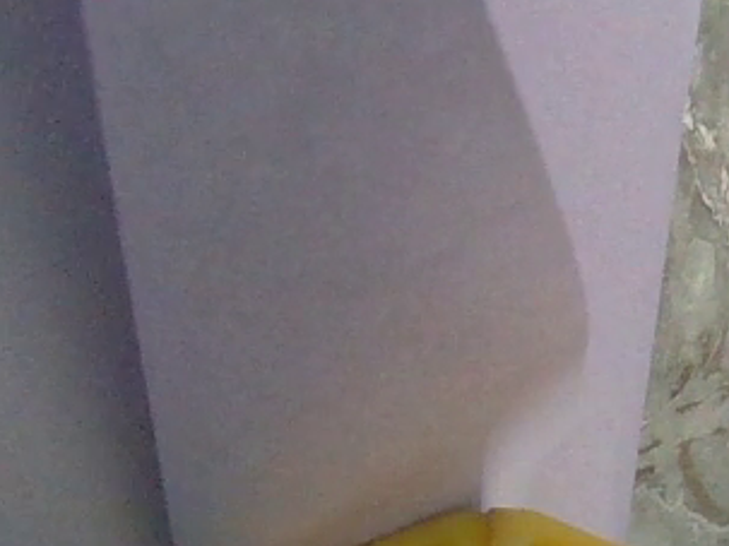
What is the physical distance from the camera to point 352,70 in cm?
6.9

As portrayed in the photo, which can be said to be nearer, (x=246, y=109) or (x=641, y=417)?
(x=246, y=109)

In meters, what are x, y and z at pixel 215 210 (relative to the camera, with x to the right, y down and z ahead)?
(-0.010, -0.004, 0.065)

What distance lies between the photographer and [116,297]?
0.211 feet

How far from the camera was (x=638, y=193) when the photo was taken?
0.329 feet

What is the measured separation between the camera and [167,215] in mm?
63

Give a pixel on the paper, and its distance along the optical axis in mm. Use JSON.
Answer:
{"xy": [289, 111], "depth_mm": 66}

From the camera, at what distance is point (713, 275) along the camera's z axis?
0.119m

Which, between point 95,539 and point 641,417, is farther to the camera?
point 641,417

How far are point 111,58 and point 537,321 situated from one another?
1.91 inches

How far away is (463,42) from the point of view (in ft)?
0.247

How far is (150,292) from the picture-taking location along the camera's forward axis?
6.4cm

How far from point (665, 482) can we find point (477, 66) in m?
0.072

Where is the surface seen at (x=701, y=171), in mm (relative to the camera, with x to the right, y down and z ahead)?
(41, -12, 111)

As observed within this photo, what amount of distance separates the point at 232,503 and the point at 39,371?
0.019m

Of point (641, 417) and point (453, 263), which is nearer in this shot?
point (453, 263)

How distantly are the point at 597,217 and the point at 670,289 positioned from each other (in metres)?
0.024

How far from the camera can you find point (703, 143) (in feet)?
0.361
